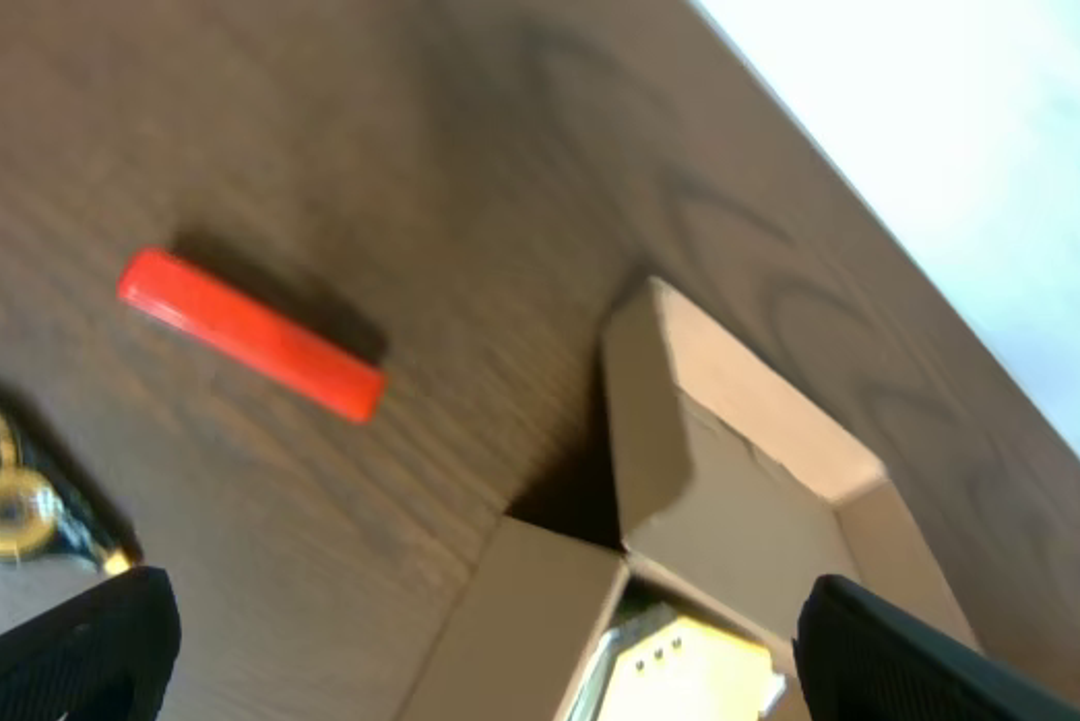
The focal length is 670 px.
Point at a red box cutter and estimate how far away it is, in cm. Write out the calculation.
Pixel: (164, 288)
Edges: (129, 268), (377, 398)
Size in pixels = √((377 - 129)² + (398 - 268)²) = 280 px
Real size ≈ 10.0 cm
Depth = focal length × real size / size in pixels = 670 × 10.0 / 280 = 23.9 cm
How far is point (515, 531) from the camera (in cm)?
31.1
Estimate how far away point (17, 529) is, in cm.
23.4
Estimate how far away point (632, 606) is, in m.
0.255
